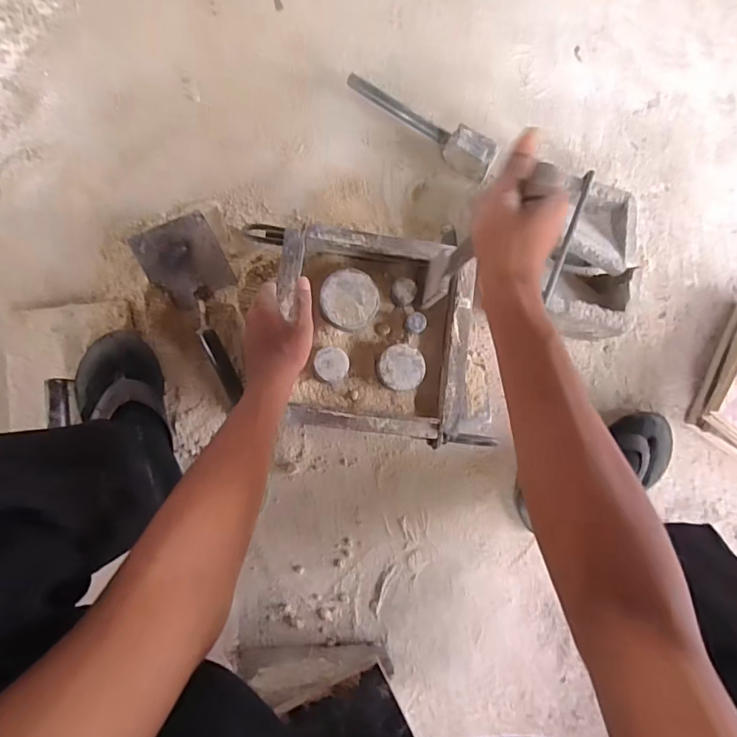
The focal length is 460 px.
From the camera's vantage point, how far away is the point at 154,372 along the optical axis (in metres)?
0.62

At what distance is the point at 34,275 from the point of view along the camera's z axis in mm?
636

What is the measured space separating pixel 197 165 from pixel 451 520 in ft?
2.18

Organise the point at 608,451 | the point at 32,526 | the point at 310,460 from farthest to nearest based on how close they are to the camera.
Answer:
1. the point at 310,460
2. the point at 608,451
3. the point at 32,526

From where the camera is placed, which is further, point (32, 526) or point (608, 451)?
point (608, 451)

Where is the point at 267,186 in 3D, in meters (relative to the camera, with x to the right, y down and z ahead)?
(-0.156, -0.281, 0.703)

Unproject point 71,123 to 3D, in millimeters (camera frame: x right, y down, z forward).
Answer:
(-447, -370, 686)

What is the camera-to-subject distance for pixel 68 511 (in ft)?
0.98

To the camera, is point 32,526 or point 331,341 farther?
point 331,341

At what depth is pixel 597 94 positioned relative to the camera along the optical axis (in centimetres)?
77.5

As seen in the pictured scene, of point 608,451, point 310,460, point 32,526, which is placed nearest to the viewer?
point 32,526

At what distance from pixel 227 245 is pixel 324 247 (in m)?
0.18

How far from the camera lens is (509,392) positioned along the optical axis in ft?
1.21

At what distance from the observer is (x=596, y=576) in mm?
298

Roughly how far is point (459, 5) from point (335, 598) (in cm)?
95.5

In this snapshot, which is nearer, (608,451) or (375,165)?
(608,451)

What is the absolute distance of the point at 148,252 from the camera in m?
0.61

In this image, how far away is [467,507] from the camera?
691mm

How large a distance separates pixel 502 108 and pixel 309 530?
2.425ft

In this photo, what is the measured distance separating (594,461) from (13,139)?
0.87 meters

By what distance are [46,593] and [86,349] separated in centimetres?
44.1

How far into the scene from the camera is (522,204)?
0.36m

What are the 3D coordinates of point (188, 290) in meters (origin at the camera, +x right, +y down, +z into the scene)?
(-0.252, -0.109, 0.639)
